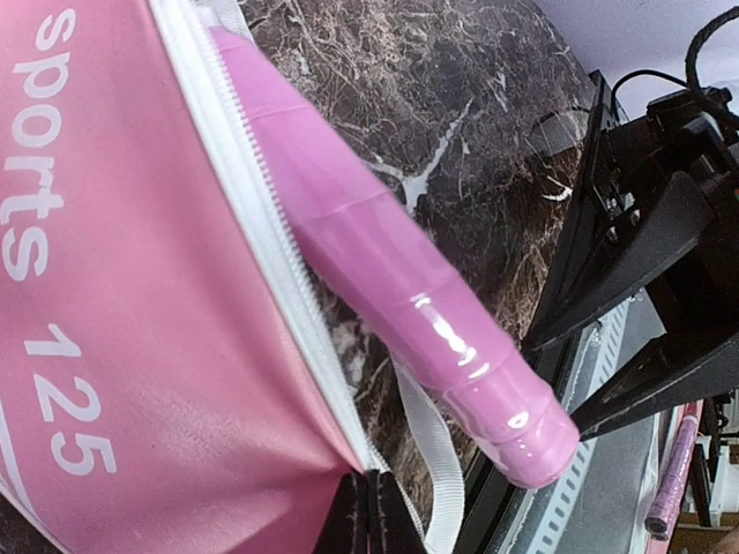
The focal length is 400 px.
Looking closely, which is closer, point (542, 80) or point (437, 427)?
point (437, 427)

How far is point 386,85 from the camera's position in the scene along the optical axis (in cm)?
19.9

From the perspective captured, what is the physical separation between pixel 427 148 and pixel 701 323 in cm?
16.3

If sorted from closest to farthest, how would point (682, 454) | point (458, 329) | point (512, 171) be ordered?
1. point (458, 329)
2. point (512, 171)
3. point (682, 454)

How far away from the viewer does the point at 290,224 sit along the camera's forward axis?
3.31 inches

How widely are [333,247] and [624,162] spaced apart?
1.252 ft

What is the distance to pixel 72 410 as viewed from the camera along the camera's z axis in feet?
0.257

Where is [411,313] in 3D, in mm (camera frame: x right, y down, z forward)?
(12, 8, 89)

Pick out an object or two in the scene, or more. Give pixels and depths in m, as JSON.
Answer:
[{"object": "zip", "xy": [263, 199], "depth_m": 0.080}]

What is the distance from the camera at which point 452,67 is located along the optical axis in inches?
9.34

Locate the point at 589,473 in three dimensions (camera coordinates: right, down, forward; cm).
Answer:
(17.6, 14.9, 24.2)

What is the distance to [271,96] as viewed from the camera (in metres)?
0.082

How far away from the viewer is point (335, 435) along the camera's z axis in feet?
0.285

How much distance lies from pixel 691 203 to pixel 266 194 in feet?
0.426

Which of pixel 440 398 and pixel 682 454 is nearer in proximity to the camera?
pixel 440 398

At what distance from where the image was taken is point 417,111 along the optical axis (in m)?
0.208

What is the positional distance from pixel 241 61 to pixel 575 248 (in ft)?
0.922

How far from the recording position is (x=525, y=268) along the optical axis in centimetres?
23.4
